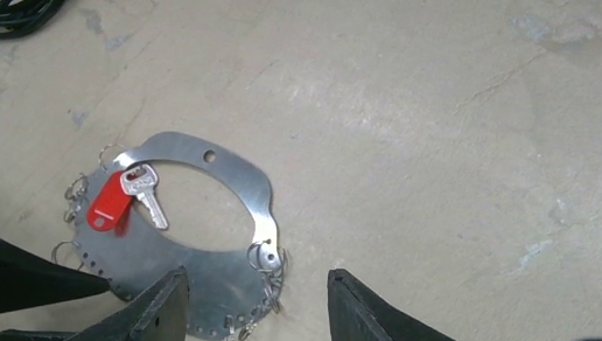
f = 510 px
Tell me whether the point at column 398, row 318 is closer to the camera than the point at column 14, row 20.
Yes.

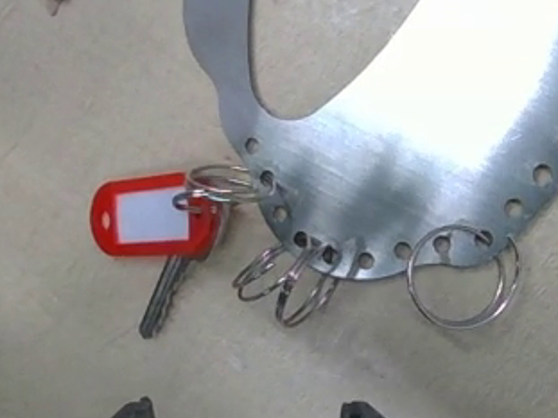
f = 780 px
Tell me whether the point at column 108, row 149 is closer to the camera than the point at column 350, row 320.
No.

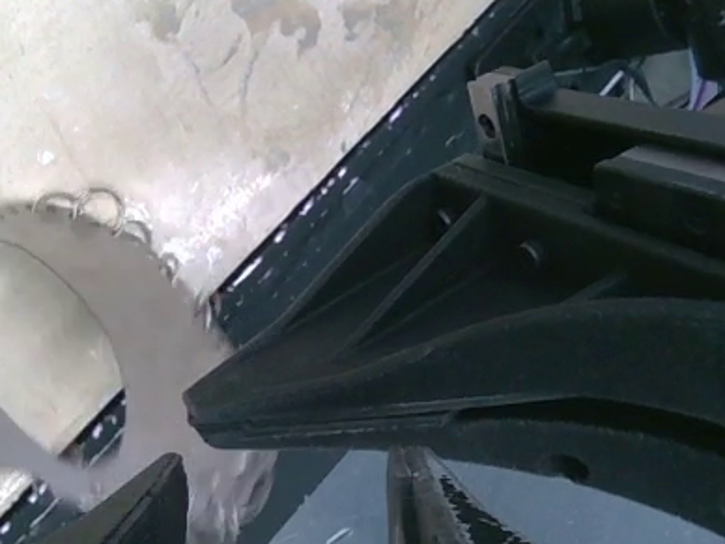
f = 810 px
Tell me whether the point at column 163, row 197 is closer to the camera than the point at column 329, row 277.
No.

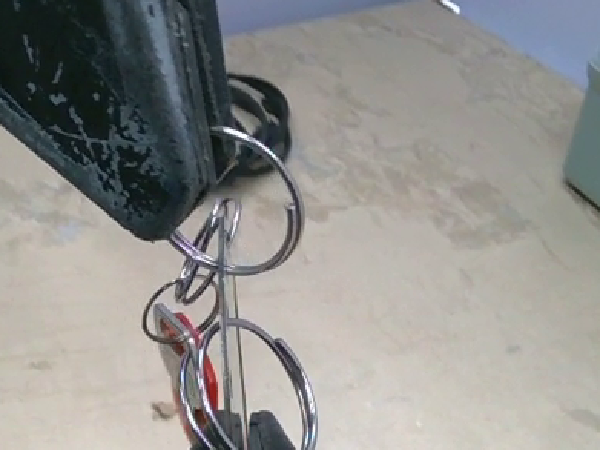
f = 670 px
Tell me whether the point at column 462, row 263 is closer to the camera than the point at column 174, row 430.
No.

